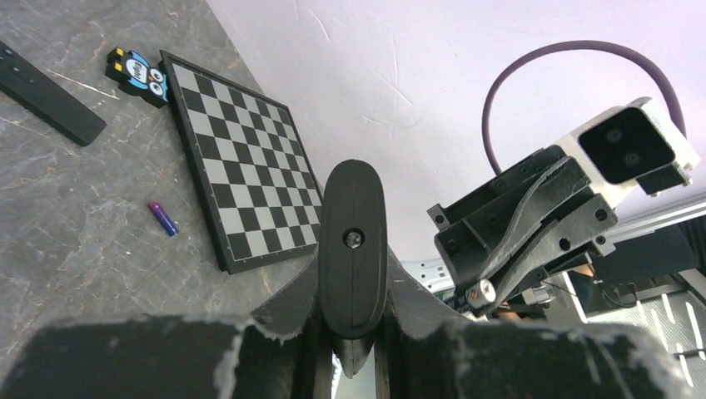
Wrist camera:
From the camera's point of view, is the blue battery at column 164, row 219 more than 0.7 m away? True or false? false
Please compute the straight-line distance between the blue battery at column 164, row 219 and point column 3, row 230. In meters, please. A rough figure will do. ~0.14 m
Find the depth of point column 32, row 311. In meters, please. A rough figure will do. ~0.27 m
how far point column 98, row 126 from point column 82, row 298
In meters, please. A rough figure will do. ~0.17 m
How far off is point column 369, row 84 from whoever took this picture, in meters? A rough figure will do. ~0.73 m
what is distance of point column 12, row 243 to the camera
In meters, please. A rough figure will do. ~0.27 m
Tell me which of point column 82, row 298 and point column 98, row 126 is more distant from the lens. point column 98, row 126
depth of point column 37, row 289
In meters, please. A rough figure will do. ~0.28 m
